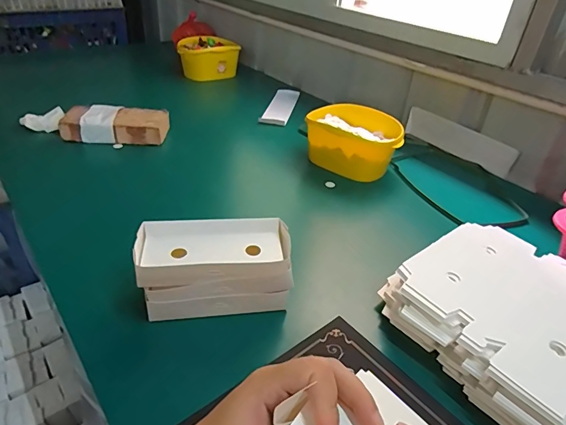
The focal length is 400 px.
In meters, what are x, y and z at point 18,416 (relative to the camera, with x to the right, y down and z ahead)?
(-0.459, 0.355, 0.696)

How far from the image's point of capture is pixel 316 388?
23.4 cm

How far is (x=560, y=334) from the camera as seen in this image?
1.519ft

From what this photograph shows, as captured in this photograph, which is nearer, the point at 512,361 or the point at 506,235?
the point at 512,361

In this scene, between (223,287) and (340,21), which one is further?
(340,21)

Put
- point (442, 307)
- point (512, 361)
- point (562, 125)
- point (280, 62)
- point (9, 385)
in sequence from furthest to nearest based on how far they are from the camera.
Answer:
point (280, 62), point (562, 125), point (9, 385), point (442, 307), point (512, 361)

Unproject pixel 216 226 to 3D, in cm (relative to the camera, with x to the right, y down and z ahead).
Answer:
(-9.1, 1.8, 55.0)

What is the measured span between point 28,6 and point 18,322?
4.796 ft

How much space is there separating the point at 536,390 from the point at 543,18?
2.199 ft

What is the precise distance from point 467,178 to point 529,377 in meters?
0.61

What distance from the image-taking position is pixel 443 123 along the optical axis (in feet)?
3.33

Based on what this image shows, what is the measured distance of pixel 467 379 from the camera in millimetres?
467

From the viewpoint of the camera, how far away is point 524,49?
775 mm

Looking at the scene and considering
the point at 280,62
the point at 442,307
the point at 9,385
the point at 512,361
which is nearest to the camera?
the point at 512,361

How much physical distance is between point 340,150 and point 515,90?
373mm

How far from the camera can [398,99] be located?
1.09 m

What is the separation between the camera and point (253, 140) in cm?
158.5

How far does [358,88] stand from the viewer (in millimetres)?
1223

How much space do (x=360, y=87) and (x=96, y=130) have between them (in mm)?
751

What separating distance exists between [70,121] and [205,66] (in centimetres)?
57.7

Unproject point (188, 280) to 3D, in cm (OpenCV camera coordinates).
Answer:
(-11.7, 8.4, 49.5)

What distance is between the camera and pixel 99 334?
21.79 inches

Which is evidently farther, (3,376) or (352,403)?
(3,376)
